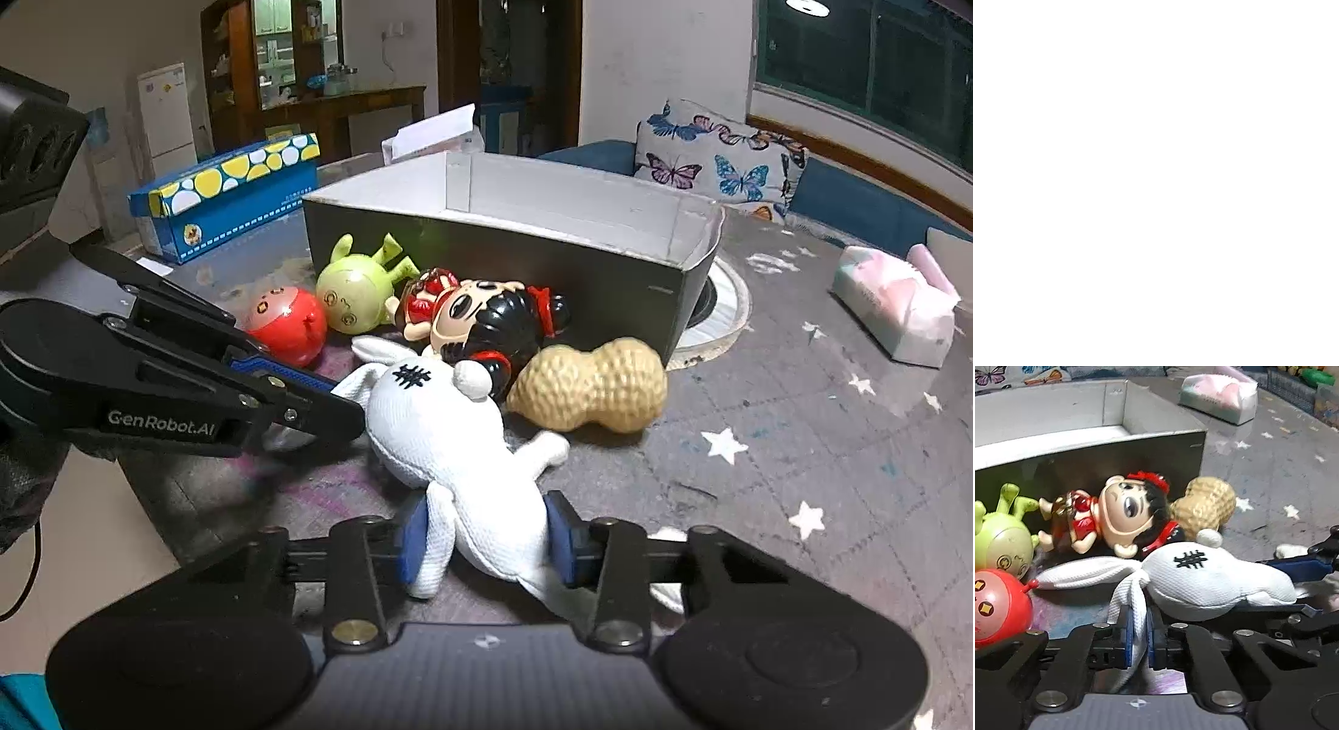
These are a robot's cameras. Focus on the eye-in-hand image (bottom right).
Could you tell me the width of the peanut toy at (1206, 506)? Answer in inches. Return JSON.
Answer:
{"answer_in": 1.7}
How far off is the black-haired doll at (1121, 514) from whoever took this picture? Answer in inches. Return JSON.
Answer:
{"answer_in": 7.6}
